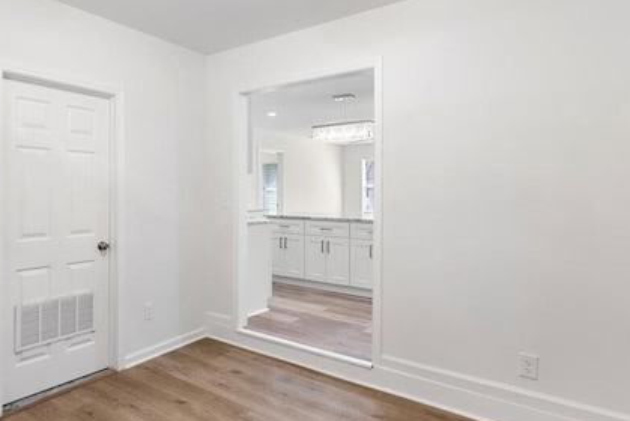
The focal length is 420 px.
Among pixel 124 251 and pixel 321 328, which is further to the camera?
pixel 321 328

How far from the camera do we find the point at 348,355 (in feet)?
11.3

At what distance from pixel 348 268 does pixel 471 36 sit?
3.59 metres

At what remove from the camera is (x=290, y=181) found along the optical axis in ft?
26.4

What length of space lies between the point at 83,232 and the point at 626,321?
3.23 meters

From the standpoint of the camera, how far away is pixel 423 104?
2858mm

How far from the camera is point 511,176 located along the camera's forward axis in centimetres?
262

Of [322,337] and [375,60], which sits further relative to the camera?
[322,337]

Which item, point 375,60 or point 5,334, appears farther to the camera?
point 375,60

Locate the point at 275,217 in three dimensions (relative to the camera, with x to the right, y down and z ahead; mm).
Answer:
(-628, 97, 6398)

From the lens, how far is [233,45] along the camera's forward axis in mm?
3582

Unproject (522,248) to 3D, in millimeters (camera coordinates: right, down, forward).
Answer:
(1138, 210, 2606)

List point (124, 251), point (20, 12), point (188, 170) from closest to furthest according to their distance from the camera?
point (20, 12), point (124, 251), point (188, 170)

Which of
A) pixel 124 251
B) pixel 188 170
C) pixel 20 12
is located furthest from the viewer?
pixel 188 170

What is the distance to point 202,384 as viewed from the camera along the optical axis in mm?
2902

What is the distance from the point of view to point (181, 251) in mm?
3623

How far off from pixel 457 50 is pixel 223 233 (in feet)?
7.57

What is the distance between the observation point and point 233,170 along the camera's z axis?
368cm

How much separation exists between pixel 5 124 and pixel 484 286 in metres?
3.08

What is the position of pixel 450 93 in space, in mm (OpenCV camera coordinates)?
(815, -729, 2772)

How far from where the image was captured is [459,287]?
278cm

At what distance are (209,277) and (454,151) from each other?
7.65 feet

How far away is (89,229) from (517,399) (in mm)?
2905
